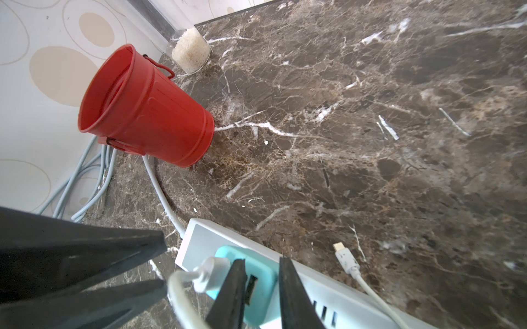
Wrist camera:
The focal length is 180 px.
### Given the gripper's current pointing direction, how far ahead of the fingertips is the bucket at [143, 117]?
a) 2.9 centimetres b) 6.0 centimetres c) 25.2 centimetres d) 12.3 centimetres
d

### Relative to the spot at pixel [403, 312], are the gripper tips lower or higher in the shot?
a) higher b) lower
a

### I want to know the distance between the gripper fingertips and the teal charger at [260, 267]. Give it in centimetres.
0.7 centimetres

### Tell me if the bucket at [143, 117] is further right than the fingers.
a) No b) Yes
a

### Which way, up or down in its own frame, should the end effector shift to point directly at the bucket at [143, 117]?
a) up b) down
a

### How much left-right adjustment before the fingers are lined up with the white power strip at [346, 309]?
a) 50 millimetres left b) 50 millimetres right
b

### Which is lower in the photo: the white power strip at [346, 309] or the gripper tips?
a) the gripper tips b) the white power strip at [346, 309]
b

